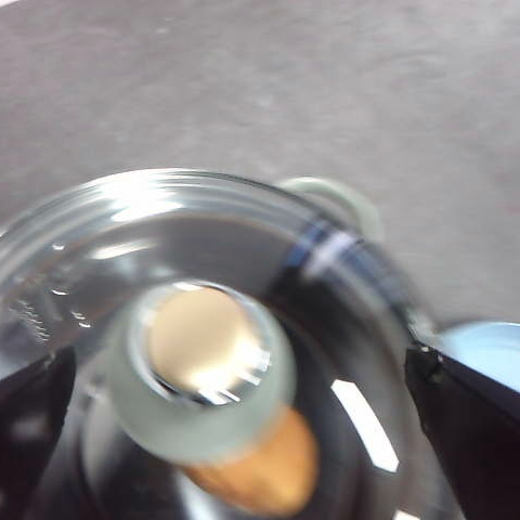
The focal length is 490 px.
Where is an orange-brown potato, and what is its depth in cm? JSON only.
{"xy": [261, 476], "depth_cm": 23.9}
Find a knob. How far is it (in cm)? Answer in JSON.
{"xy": [204, 364], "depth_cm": 17.2}
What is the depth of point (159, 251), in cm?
29.1
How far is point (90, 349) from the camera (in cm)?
29.2
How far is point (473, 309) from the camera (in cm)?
41.9
